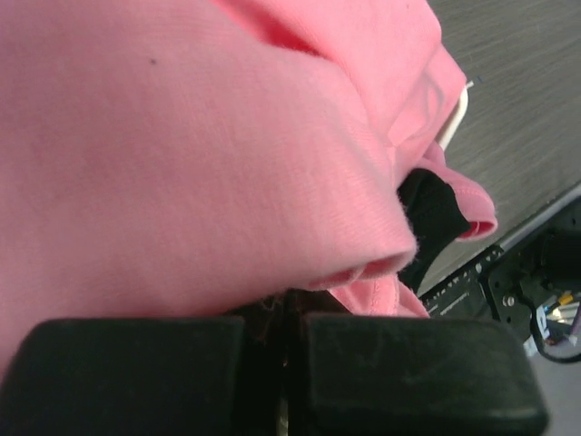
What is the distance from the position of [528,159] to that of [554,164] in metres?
0.04

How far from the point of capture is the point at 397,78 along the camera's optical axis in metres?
0.14

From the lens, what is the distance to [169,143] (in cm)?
7.8

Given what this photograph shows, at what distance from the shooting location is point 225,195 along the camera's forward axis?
0.08m

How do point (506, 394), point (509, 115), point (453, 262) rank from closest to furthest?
1. point (506, 394)
2. point (453, 262)
3. point (509, 115)

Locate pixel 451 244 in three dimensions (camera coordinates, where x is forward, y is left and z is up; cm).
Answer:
(33.2, -15.1, -2.4)

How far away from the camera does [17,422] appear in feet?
0.09

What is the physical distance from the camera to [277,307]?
0.287ft

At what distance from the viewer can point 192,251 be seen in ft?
0.25

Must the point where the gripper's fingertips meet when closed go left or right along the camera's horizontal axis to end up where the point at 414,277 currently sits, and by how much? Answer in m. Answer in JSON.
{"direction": "right", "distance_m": 0.065}

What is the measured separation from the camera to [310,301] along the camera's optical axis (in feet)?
0.30

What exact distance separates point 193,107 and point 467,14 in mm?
368

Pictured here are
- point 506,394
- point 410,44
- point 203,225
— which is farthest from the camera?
point 410,44

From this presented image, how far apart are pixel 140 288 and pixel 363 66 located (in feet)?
0.33

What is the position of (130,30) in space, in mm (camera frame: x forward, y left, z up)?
(82, 37, 44)

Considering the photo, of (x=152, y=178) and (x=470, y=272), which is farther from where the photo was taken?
(x=470, y=272)

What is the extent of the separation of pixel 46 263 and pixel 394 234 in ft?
0.25

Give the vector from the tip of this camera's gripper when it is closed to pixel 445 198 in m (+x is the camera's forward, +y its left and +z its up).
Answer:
(0.014, -0.074, 0.027)

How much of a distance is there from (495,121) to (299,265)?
1.184ft

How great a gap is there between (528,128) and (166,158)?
16.57 inches

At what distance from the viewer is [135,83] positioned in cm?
7.9

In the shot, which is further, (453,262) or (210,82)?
(453,262)

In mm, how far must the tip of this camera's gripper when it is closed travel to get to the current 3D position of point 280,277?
69

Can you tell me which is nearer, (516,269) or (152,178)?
(152,178)

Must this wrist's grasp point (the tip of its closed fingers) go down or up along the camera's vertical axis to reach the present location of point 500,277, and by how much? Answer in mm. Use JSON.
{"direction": "down", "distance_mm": 40}

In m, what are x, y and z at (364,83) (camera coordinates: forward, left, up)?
(0.123, -0.026, 0.047)

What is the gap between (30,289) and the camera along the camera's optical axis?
7.3 centimetres
